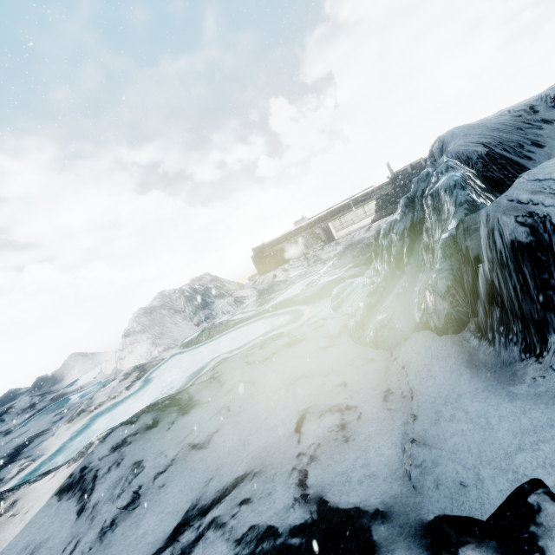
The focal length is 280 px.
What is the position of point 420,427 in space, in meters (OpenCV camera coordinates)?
(2.61, 2.75, 5.07)

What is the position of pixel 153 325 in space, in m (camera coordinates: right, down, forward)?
(-13.98, 5.44, 31.39)

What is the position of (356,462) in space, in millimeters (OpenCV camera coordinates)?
(1463, 3414, 5117)

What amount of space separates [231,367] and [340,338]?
5843 millimetres

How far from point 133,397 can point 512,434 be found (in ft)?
67.5

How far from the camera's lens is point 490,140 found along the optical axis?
316 inches

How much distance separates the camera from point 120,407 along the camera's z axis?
18.0 m

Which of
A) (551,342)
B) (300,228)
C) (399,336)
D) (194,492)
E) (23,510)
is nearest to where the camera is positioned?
(551,342)

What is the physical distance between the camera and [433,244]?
24.8 feet

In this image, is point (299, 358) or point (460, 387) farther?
point (299, 358)

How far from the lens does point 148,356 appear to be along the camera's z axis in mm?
27297

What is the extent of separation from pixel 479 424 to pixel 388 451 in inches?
63.7

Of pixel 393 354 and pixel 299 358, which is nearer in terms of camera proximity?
pixel 393 354

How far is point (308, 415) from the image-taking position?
7.07 metres

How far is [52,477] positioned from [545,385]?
1511 cm

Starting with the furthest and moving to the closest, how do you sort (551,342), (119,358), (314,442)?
(119,358) > (314,442) > (551,342)

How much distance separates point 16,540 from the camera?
26.7 ft

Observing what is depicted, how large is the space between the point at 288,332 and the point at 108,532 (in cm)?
982

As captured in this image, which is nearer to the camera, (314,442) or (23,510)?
(314,442)

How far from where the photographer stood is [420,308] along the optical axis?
7.25 m

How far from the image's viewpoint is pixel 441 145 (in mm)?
9703

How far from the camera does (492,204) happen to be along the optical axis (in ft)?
15.3

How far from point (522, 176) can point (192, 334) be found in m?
30.4
